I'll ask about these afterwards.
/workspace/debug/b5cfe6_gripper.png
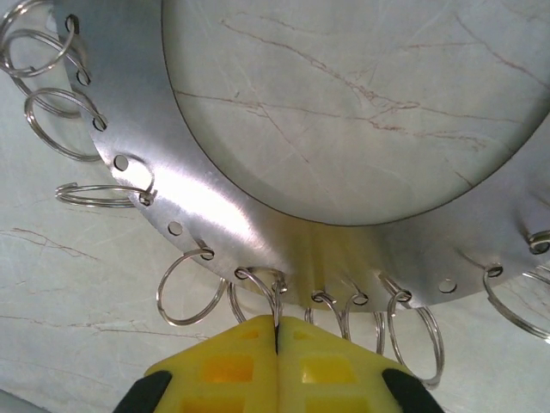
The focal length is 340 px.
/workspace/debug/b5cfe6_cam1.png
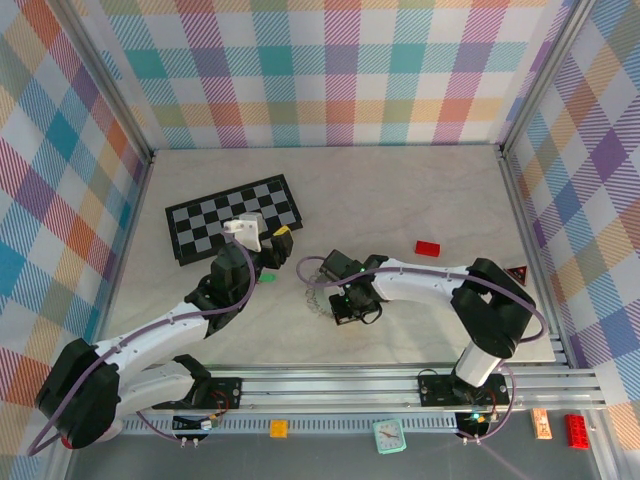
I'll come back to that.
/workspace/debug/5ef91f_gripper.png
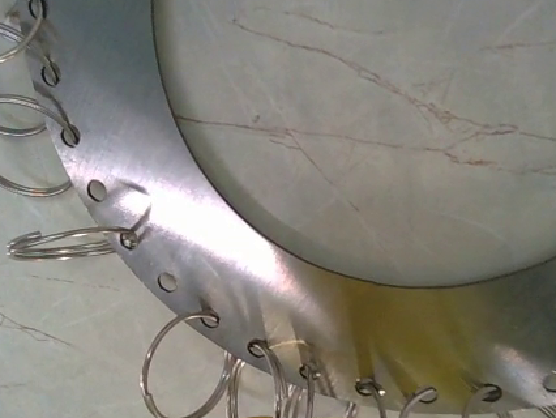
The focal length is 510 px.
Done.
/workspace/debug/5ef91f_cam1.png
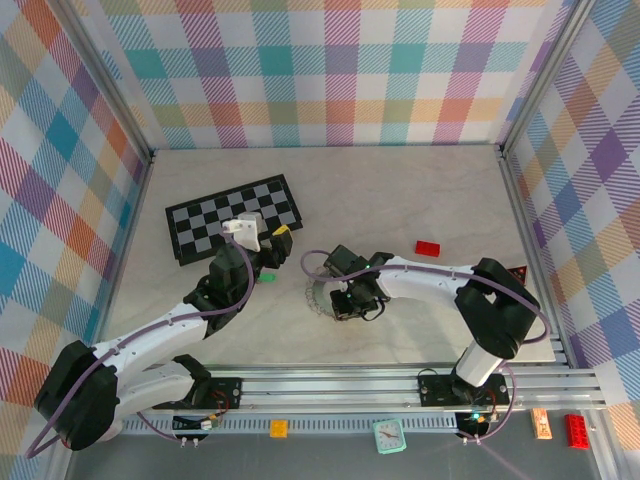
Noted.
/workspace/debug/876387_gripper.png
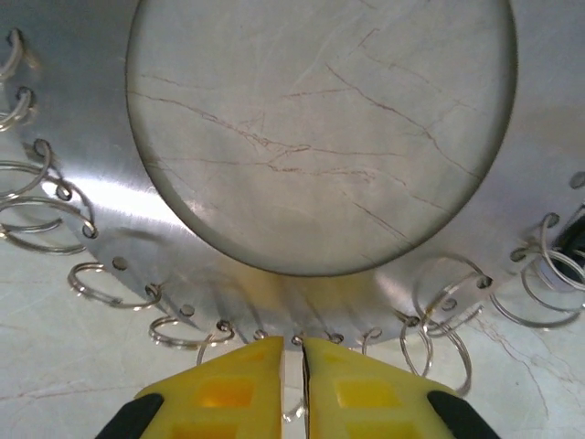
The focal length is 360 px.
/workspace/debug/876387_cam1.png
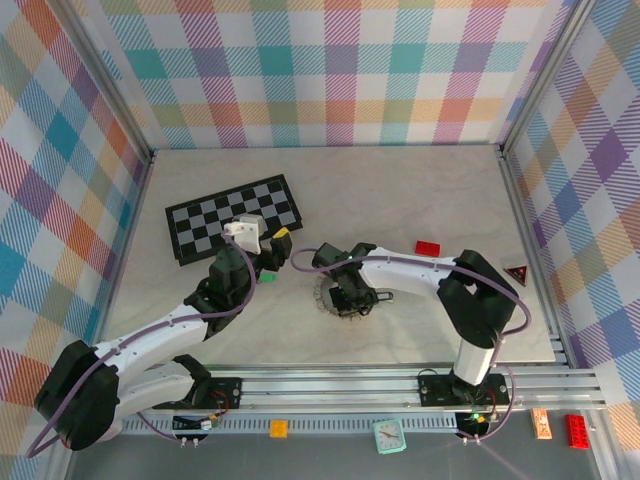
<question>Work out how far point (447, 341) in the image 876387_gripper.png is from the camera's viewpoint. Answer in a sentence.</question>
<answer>From the look of it, point (447, 341) in the image 876387_gripper.png is 11.2cm from the camera.</answer>
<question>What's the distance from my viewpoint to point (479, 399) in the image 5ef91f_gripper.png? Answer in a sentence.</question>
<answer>The range from the camera to point (479, 399) in the image 5ef91f_gripper.png is 9.3cm.</answer>
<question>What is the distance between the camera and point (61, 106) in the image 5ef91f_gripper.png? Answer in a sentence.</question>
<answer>From the lens, point (61, 106) in the image 5ef91f_gripper.png is about 10.3cm away.</answer>
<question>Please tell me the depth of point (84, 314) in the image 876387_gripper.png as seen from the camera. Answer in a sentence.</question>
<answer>The camera sees point (84, 314) in the image 876387_gripper.png at a depth of 10.9cm.</answer>
